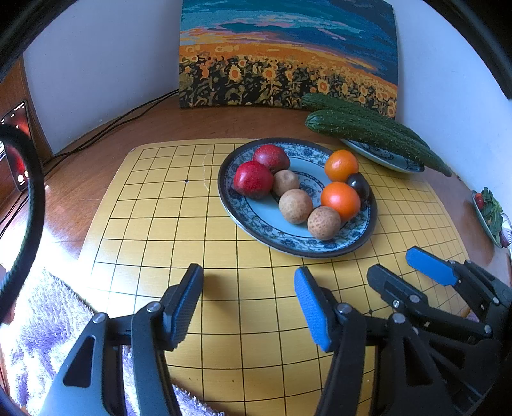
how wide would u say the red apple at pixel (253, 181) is approximately 3.0 centimeters
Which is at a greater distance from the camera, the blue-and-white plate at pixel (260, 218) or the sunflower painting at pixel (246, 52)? the sunflower painting
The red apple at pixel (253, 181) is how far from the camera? approximately 14.3 centimeters
